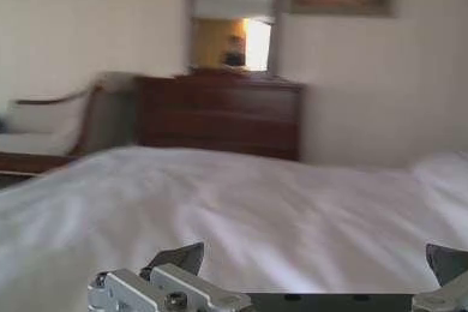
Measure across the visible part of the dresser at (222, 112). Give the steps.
Physical size ≈ 113.2 cm
Opposite edges: (137, 104), (300, 120)
Apparent size = √((300 − 137)² + (120 − 104)²) = 164 px
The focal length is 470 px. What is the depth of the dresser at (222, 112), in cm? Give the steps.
Depth = focal length × physical size / apparent size = 470 × 113.2 / 164 = 324.4 cm
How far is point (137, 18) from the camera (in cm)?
359.7
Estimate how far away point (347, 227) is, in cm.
89.3
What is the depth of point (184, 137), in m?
3.208
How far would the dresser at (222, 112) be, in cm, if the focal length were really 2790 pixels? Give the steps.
Depth = focal length × physical size / apparent size = 2790 × 113.2 / 164 = 1925.8 cm
